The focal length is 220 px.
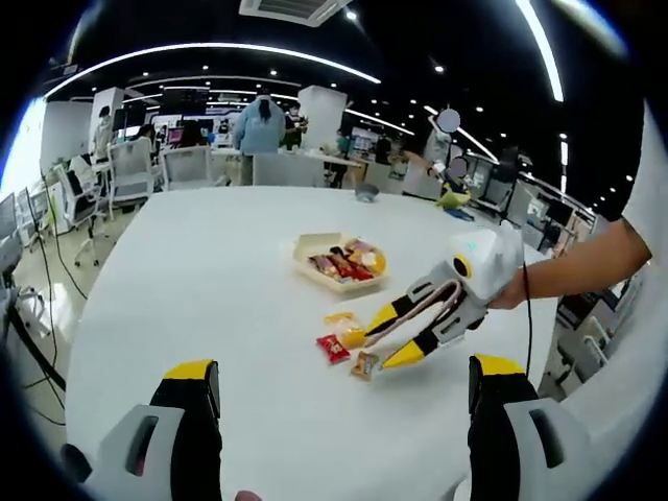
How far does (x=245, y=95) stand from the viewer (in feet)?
15.894

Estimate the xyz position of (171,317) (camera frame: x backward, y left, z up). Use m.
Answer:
(-0.253, 0.251, -0.090)

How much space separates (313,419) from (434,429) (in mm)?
148

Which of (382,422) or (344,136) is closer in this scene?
(382,422)

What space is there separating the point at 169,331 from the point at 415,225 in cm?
88.5

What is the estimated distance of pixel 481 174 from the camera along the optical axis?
4972 millimetres

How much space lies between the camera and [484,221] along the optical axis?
1.510m

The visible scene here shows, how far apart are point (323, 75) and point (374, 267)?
5600 mm

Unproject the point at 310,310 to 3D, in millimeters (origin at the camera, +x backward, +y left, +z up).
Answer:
(-345, 46, -84)

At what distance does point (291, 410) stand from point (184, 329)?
187mm

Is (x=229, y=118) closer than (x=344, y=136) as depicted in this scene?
No

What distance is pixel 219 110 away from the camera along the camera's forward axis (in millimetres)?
4828

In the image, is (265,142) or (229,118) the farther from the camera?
(229,118)

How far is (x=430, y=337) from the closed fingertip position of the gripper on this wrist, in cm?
13.9

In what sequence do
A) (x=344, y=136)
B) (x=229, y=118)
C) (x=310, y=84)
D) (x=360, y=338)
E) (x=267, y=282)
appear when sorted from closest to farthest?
(x=360, y=338)
(x=267, y=282)
(x=344, y=136)
(x=310, y=84)
(x=229, y=118)

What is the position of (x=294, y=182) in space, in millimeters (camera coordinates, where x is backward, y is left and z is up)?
(-1172, 250, 423)

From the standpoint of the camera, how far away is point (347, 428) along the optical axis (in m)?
0.189

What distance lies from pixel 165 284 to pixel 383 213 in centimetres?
83.8

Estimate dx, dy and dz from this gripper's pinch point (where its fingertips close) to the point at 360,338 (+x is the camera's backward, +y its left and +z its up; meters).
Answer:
(-0.173, -0.032, -0.063)

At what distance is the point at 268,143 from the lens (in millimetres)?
2051

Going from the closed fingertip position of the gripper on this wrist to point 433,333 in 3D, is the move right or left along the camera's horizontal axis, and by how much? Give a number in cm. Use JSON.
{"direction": "right", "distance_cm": 10.4}

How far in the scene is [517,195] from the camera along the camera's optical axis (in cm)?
453.7

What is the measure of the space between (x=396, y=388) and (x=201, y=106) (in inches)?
116.83

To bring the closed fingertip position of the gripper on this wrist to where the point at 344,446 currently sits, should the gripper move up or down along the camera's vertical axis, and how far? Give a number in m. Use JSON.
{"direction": "down", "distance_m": 0.145}

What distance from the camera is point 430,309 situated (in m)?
0.403

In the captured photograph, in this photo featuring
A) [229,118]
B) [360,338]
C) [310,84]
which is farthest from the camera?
[229,118]

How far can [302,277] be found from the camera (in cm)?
41.9
